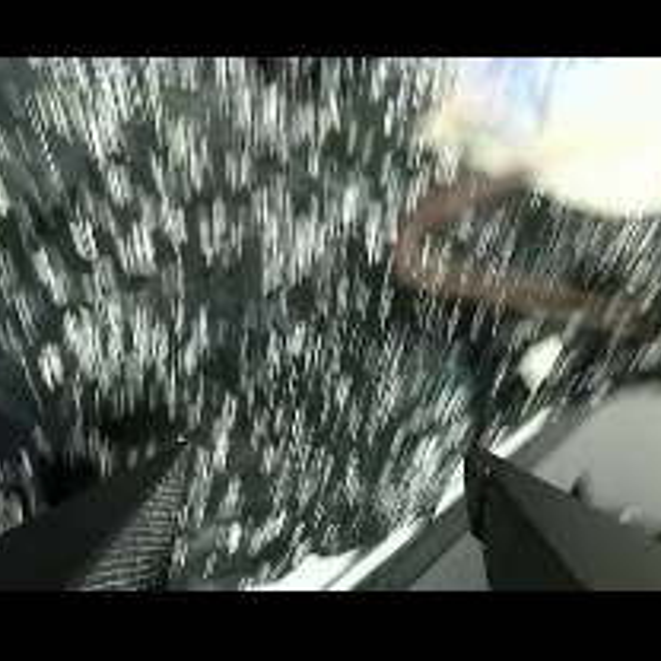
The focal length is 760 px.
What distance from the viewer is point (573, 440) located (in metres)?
0.652

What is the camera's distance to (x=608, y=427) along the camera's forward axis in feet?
2.275

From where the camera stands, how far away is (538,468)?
60.2cm

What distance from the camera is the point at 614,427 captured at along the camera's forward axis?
2.291 feet
